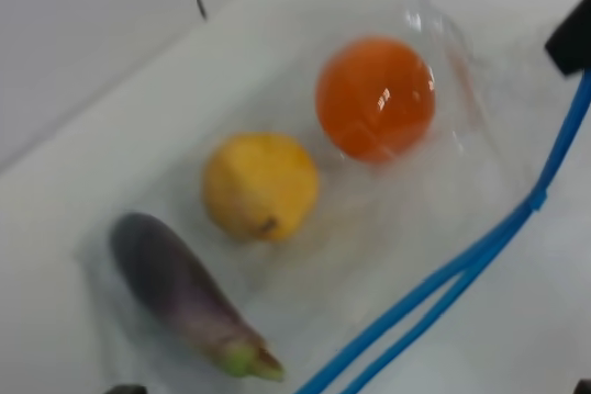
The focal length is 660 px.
<question>If only the left half of the picture were kept, would the eggplant be cropped out?</question>
<answer>no</answer>
<question>Which of the pear or the eggplant would a wiper moving upward from the image's bottom border reach sooner?</question>
<answer>the eggplant</answer>
